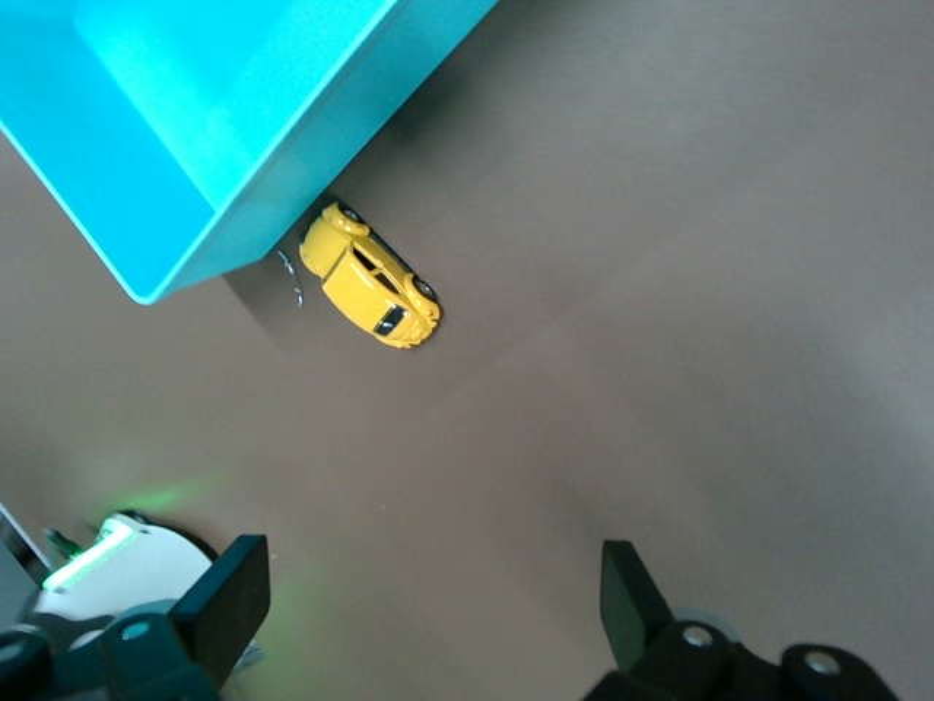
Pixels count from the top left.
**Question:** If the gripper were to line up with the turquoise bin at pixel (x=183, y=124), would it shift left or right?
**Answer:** Left

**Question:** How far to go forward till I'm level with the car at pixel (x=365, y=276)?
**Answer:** 19.8 cm

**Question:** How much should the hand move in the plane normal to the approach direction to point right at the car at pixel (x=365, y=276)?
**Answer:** 5.6 cm left; 9.5 cm up

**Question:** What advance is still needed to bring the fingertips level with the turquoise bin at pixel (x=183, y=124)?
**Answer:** 26.1 cm

